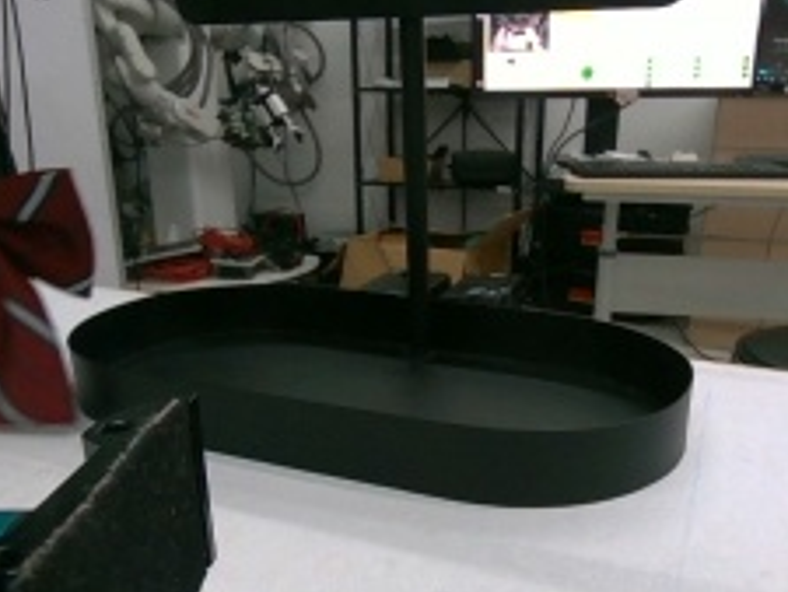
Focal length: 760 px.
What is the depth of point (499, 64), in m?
1.672
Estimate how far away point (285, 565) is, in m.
0.239
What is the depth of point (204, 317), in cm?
44.5
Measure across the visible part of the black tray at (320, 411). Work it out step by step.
Real size: about 25.9 cm
Opposite edges: (72, 357), (685, 427)
Size in pixels = sqrt((685 - 72)^2 + (427 - 357)^2) = 617 px
